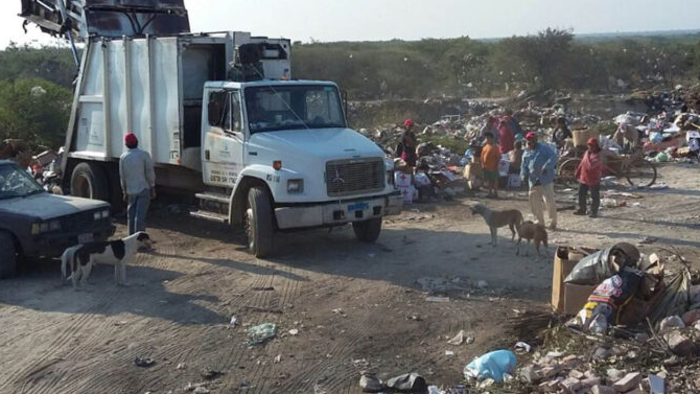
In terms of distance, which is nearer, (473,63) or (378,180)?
(378,180)

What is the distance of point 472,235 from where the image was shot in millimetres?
12821

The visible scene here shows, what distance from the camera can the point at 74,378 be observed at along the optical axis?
7210mm

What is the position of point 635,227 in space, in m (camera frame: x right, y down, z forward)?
(4.30, 0.45, 13.25)

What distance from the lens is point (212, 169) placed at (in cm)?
1222

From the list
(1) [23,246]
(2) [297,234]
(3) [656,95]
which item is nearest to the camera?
(1) [23,246]

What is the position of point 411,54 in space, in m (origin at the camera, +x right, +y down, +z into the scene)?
(3.35, -7.79, 48.12)

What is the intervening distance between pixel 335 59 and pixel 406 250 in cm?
3070

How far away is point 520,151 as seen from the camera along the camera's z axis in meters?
16.9

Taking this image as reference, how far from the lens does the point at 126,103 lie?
13087 mm

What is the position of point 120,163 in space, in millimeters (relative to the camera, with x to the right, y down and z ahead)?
(-3027, -443, 11689)

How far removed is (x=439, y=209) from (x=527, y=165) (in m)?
2.61

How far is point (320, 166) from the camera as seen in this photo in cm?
1104

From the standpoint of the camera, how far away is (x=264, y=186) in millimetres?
11391

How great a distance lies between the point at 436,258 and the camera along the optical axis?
447 inches

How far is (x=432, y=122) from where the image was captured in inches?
1190

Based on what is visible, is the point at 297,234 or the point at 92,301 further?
the point at 297,234

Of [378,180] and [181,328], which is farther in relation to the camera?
[378,180]

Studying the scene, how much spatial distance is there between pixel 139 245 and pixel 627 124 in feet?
42.5

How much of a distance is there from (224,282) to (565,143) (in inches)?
399

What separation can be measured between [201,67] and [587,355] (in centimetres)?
763

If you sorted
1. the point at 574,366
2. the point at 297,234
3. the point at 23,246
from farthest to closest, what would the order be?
the point at 297,234 > the point at 23,246 > the point at 574,366

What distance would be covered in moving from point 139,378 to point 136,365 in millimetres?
328
